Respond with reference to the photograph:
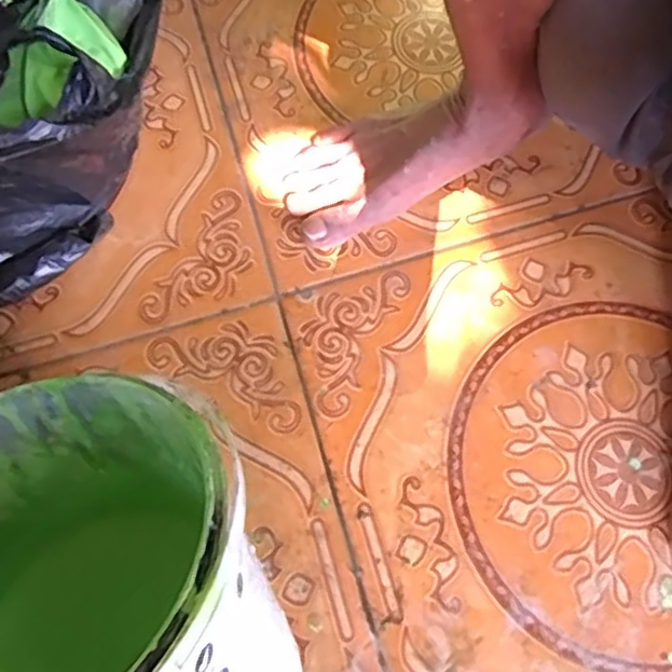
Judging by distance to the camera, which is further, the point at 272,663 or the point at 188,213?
the point at 188,213

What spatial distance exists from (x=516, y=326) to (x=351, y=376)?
133mm

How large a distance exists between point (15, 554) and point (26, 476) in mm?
49

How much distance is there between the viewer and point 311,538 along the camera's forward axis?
0.498 m

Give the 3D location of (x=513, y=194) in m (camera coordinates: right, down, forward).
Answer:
(0.150, -0.119, 0.575)

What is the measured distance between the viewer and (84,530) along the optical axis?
16.93 inches

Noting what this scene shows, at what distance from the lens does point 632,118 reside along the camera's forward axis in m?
0.466

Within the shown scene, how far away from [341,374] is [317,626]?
0.534 ft

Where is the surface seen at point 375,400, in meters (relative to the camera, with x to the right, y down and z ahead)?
(0.030, 0.045, 0.522)

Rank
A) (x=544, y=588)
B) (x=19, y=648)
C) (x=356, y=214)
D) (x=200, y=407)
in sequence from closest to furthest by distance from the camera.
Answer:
(x=200, y=407), (x=19, y=648), (x=544, y=588), (x=356, y=214)

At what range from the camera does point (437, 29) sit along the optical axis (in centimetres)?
62.6

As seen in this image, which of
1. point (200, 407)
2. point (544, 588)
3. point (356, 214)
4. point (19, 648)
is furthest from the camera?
point (356, 214)

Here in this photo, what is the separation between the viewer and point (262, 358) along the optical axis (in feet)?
1.738

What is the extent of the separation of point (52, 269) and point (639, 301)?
0.447m

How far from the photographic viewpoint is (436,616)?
0.480 m

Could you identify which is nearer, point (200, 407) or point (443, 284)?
point (200, 407)

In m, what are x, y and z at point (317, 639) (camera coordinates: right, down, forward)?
(-0.011, 0.188, 0.477)

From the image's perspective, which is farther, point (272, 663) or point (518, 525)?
point (518, 525)

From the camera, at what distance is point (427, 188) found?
1.776ft

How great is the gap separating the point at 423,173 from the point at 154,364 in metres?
0.246

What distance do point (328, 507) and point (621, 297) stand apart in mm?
275

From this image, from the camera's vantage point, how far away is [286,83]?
60.7 cm

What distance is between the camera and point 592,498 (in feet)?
1.649
